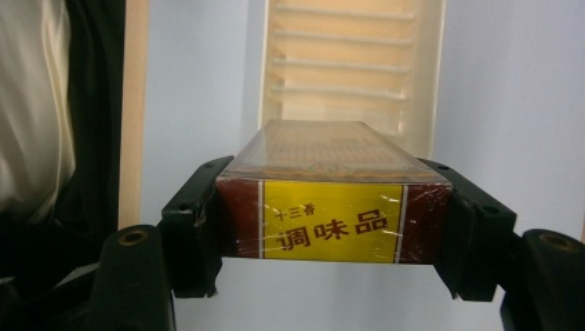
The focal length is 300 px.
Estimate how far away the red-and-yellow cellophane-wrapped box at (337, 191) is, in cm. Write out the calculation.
Actual span ≈ 6.0 cm
Opposite edges: (217, 187), (448, 195)
Span in the image = √((448 - 217)² + (195 - 187)²) = 231 px
Distance from the camera = focal length × actual span / span in the image = 300 × 6.0 / 231 = 7.8 cm
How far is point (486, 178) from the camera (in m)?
0.333
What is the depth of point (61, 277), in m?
0.445
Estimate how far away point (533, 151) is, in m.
0.331
